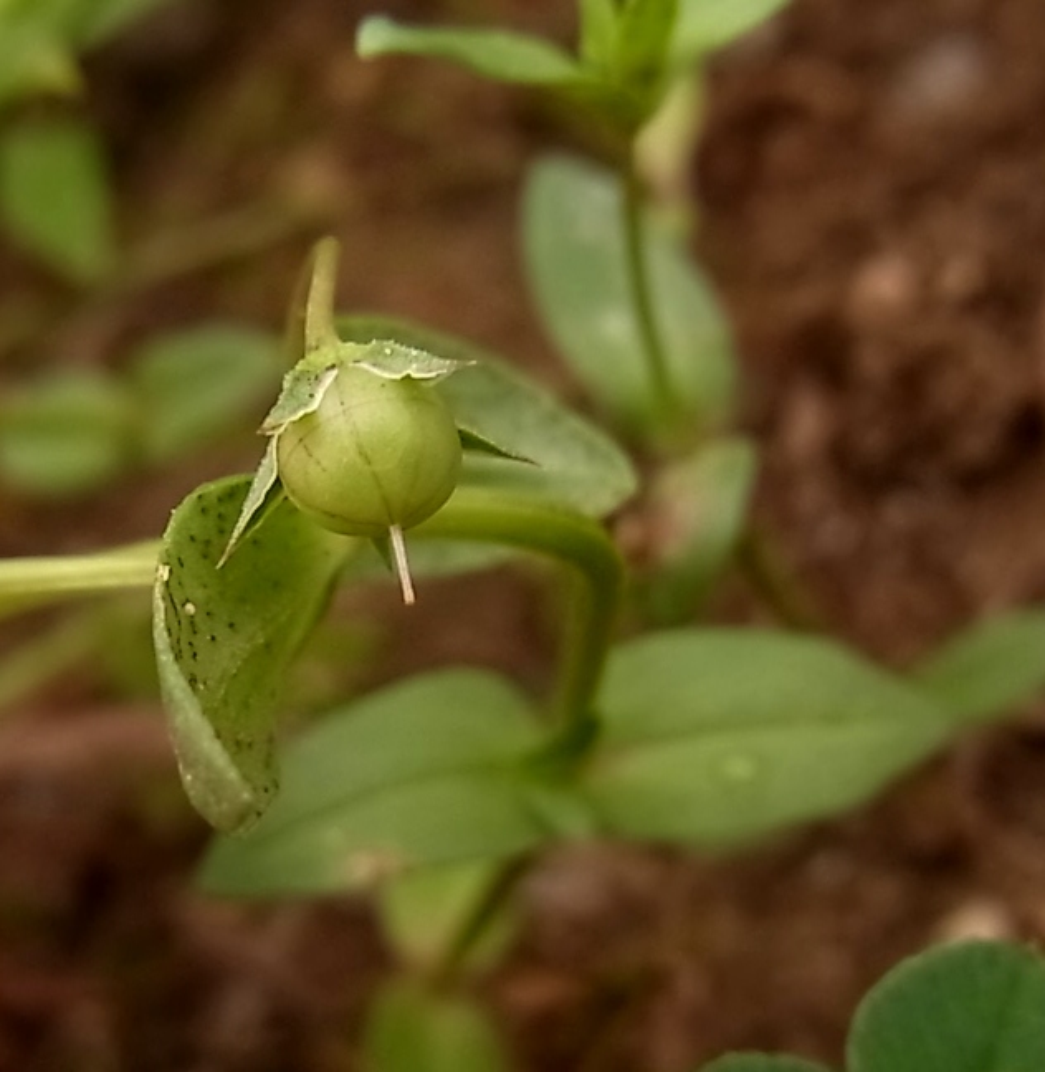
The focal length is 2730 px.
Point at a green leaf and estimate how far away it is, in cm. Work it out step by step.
Position in the image: (748, 735)
Edges: (596, 751), (946, 715)
Apparent size = √((946 − 596)² + (751 − 715)²) = 352 px
True size ≈ 1.1 cm
Distance = focal length × true size / apparent size = 2730 × 1.1 / 352 = 8.5 cm
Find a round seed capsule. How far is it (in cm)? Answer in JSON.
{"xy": [371, 455], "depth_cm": 6.5}
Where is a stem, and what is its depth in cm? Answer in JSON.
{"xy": [642, 288], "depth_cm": 8.9}
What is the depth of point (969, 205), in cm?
10.6
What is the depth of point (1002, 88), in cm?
10.9
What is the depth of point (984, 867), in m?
0.092
